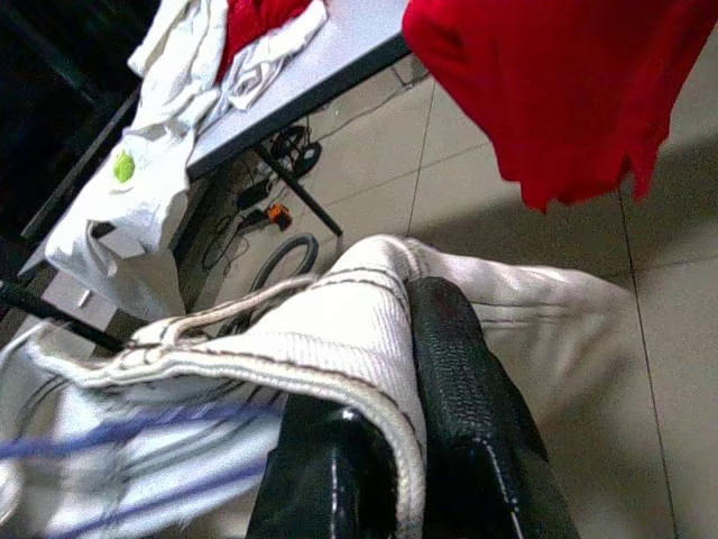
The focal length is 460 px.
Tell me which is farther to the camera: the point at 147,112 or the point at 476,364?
the point at 147,112

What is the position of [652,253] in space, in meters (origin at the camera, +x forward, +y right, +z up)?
(0.907, 0.594, 0.021)

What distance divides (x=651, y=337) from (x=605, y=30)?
722mm

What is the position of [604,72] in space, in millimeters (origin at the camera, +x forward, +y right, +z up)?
(309, 169, 131)

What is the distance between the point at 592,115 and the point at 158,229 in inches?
19.19

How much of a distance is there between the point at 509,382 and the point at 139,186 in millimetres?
598

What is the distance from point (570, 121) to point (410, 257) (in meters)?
0.31

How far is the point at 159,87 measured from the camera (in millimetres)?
556

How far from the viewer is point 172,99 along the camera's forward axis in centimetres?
54.9

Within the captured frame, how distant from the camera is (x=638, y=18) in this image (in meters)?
0.27

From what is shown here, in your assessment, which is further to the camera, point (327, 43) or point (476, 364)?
point (327, 43)

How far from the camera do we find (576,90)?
319mm

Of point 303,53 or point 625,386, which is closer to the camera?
point 303,53

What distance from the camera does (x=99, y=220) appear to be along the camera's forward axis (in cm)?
65.2

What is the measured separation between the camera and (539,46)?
0.29 m

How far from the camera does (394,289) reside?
7.8 centimetres

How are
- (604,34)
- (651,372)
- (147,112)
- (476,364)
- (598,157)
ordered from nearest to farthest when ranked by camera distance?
1. (476,364)
2. (604,34)
3. (598,157)
4. (147,112)
5. (651,372)

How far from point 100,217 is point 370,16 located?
484mm

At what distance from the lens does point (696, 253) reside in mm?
858

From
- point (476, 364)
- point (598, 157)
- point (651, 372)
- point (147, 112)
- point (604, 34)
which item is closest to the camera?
point (476, 364)

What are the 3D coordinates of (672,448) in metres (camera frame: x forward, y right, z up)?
(0.711, 0.498, -0.293)

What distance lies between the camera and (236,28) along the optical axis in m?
0.50

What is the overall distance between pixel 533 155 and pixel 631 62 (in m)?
0.09
